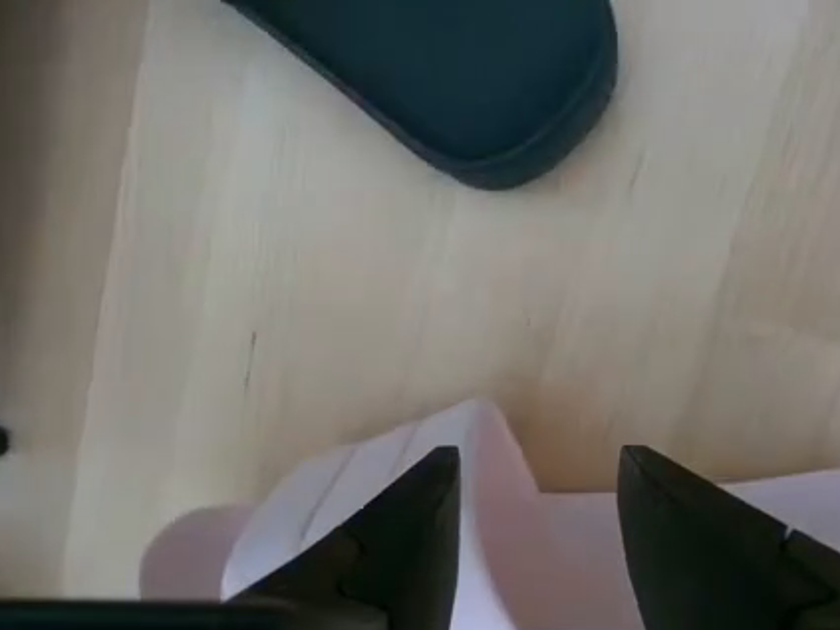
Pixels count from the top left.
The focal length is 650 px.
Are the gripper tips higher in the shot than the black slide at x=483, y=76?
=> no
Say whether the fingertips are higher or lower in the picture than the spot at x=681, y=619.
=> higher
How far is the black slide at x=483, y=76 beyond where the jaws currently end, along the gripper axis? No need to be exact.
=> 5 inches
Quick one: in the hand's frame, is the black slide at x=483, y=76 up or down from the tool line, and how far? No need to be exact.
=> 3 inches up
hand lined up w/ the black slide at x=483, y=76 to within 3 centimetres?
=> no
